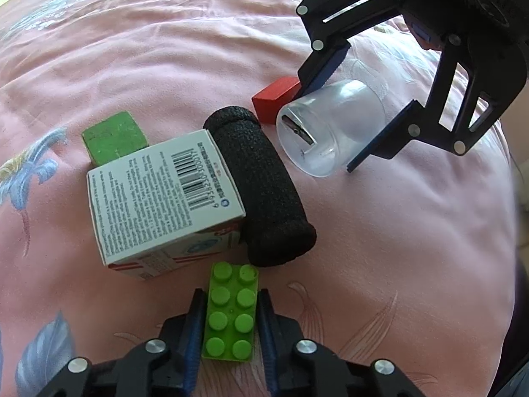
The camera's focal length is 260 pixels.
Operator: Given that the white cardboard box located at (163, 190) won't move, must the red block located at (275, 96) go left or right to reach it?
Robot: left
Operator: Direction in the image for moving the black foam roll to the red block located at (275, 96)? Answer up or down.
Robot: up
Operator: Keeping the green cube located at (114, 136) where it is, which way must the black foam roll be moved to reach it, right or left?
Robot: left
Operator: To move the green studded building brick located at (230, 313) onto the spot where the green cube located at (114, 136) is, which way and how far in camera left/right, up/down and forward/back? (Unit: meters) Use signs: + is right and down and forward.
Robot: [-0.060, -0.082, +0.016]
